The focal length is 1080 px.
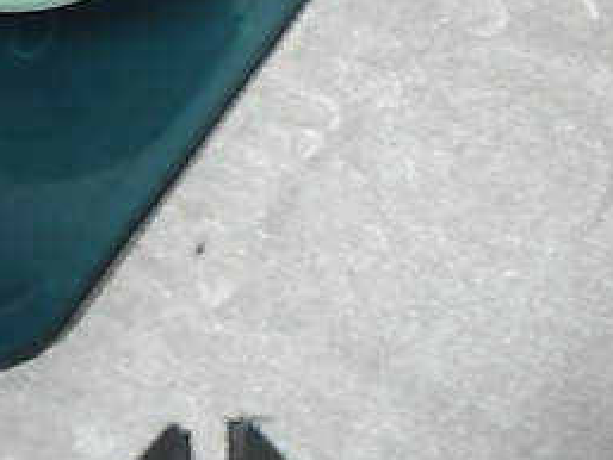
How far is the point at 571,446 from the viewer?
0.904 feet

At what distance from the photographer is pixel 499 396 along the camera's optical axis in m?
0.280

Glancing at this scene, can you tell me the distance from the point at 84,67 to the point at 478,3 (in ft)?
0.402

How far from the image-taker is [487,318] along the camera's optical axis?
29.0cm

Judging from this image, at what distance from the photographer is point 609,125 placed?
319 millimetres

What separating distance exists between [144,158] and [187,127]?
0.016 m

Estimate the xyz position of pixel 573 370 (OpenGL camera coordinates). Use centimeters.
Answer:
(6.8, -3.6, -28.5)

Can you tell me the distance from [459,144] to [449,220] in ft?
0.082

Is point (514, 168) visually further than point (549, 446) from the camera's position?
Yes

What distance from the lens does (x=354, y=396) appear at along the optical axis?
27.7 centimetres

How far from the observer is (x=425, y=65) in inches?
12.80

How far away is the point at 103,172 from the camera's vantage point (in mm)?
296

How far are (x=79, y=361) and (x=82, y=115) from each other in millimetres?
73

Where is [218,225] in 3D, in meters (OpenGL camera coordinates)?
(-0.024, 0.001, -0.296)

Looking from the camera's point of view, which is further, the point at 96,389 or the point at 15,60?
the point at 15,60

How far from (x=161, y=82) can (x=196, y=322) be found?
0.075 metres

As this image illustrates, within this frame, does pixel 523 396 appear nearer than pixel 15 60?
Yes

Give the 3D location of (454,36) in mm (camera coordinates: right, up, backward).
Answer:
(45, 59, -331)

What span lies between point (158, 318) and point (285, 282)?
35 mm

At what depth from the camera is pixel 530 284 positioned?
0.967 ft

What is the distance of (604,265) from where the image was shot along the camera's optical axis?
299 mm
